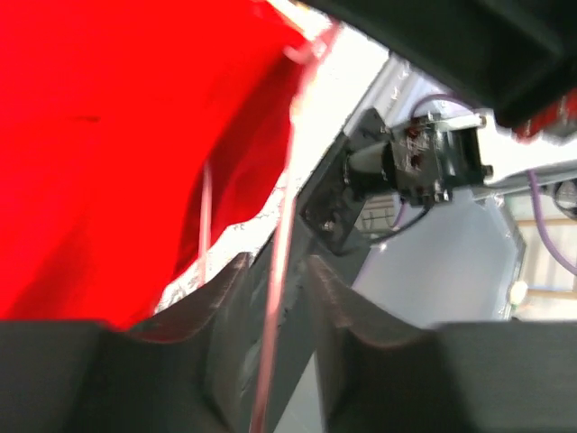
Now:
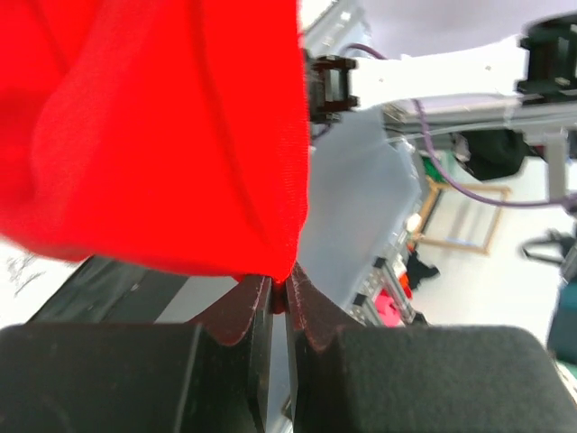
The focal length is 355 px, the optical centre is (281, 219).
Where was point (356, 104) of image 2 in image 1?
[487, 175]
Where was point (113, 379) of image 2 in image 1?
on the gripper
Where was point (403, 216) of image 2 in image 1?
[505, 284]
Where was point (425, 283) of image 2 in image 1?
hidden
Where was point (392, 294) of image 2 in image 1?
hidden
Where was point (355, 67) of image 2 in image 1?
[476, 126]
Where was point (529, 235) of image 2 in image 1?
out of view
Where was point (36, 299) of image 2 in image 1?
out of view
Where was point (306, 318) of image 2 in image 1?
on the gripper
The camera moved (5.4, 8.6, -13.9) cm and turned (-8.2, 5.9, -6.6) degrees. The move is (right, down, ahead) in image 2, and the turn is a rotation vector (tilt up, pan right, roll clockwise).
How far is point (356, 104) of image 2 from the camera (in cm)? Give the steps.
Match in image 1: (487, 175)
Lens distortion: small
With the camera's turn undone = (487, 175) rotated by (8.2, -5.9, 6.6) degrees = (451, 148)
Parallax in x = 451 − 356 = 95 px
Pixels from centre = 451 − 281 = 170 px
Depth = (focal length × move right − pixels from centre × move ahead) ÷ parallax = (355 × 5.4 − 170 × (-13.9)) ÷ 95 = (1917 − (-2363)) ÷ 95 = 4280 ÷ 95 = 45.1 cm
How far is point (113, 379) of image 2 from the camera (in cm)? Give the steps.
Match in image 1: it moves with the camera, so can't triangulate
Estimated depth ≈ 3.0 cm
